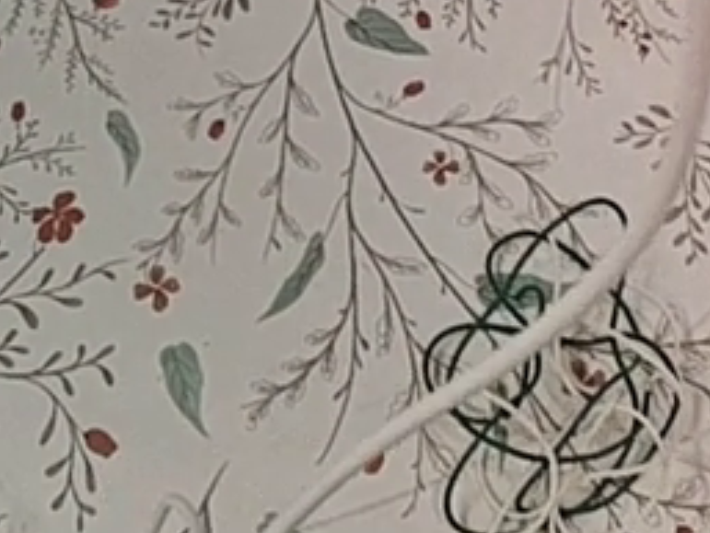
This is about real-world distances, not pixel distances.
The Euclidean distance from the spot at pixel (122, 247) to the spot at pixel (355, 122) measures 9.1 cm.
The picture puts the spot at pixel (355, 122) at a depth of 32.7 cm.
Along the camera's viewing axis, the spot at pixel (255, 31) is 34.4 cm out.
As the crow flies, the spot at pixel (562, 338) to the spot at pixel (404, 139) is 8.8 cm.
